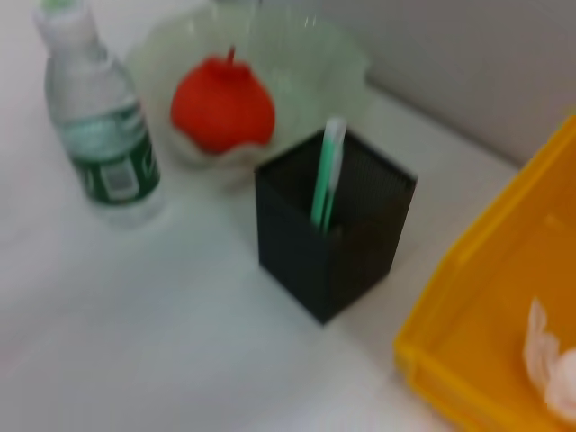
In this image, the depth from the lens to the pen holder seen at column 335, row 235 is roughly 303 millimeters.
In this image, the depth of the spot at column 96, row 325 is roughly 380 millimeters.
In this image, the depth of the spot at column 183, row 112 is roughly 448 millimeters.
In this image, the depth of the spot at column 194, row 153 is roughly 434 millimeters.
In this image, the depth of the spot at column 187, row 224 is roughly 438 millimeters.
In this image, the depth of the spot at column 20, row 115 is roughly 516 millimeters.
